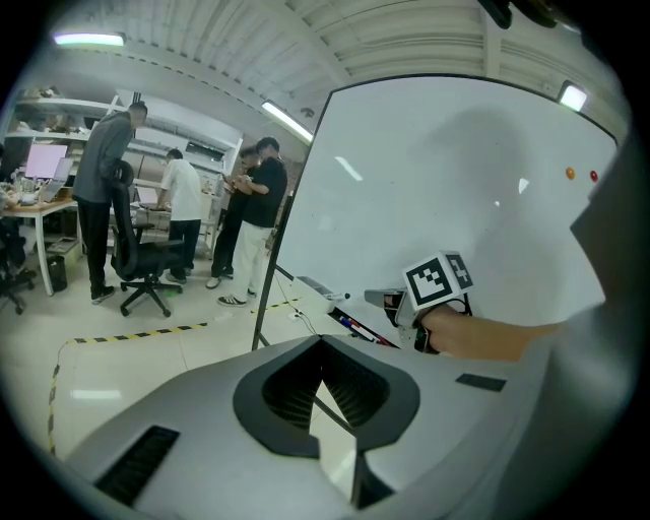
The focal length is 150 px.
* **the whiteboard at pixel x=457, y=172 range from camera:** 28 cm
* **dist the spot at x=297, y=168 to the spot at x=420, y=325:** 413 cm
